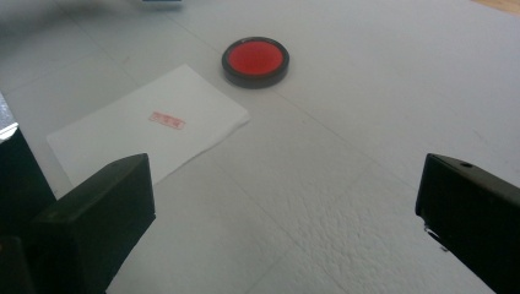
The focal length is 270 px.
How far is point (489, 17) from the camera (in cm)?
32.2
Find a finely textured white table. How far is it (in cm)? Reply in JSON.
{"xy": [379, 184], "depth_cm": 20.1}
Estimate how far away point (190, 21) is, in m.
0.333
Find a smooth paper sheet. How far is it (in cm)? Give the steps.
Location: (147, 131)
Opposite edges: (68, 177), (225, 94)
Apparent span = sqrt((225 - 68)^2 + (177 - 94)^2) = 178 px
Physical span ≈ 14.9 cm
Depth = focal length * physical span / apparent span = 270 * 14.9 / 178 = 22.6 cm
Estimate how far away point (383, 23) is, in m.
0.321
